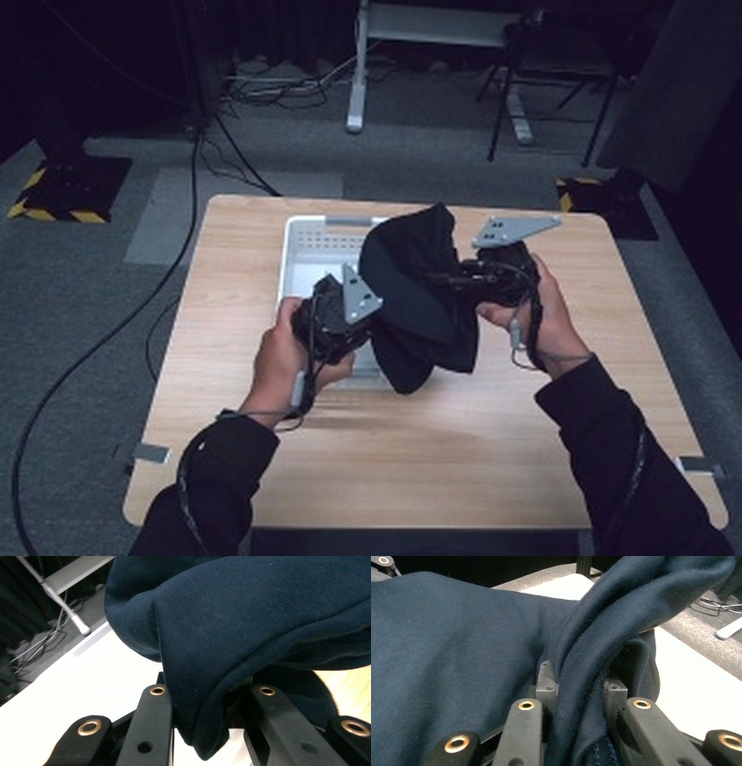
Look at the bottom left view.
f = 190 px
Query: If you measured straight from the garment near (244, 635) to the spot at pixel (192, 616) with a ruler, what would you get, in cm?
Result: 2.0cm
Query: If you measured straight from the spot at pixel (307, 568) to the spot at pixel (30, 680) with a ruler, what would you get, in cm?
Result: 188.3cm
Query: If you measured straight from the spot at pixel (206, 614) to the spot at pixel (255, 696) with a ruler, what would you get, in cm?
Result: 3.7cm
